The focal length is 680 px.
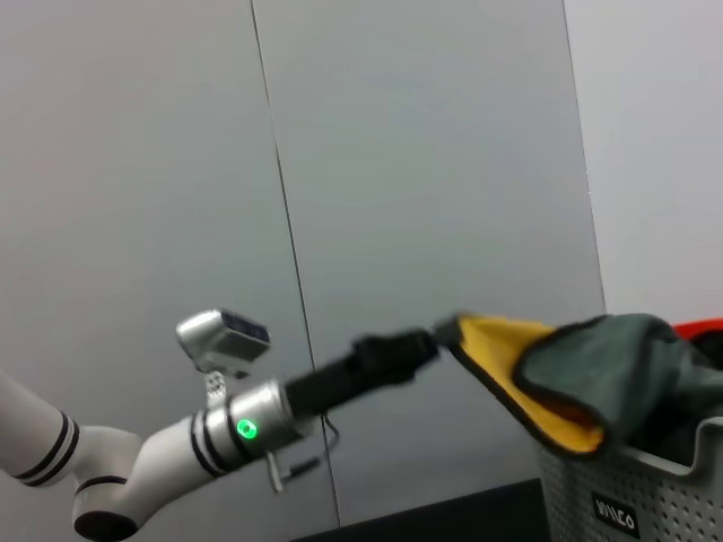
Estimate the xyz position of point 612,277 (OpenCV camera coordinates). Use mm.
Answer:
(310, 5, 874)

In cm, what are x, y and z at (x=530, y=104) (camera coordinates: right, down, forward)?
(20.7, -21.7, 88.3)

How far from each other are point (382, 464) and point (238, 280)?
28.0 cm

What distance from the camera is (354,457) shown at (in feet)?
2.687

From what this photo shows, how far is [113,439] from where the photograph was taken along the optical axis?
52.5 centimetres

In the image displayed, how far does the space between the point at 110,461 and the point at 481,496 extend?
17.63 inches

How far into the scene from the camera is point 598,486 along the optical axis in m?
0.491

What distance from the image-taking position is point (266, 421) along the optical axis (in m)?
0.521

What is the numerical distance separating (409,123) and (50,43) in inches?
16.20

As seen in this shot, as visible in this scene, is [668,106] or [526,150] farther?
[526,150]

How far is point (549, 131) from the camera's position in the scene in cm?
88.9

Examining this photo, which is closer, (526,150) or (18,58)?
(18,58)

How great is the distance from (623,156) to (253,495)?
0.591 m

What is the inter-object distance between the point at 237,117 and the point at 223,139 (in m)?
0.031

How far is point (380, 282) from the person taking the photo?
831 millimetres

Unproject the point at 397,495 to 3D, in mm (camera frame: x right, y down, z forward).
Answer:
(34, 269, 830)

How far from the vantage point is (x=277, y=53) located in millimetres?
807

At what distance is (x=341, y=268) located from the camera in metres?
0.820

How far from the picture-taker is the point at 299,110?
31.99 inches

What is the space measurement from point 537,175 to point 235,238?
392 mm
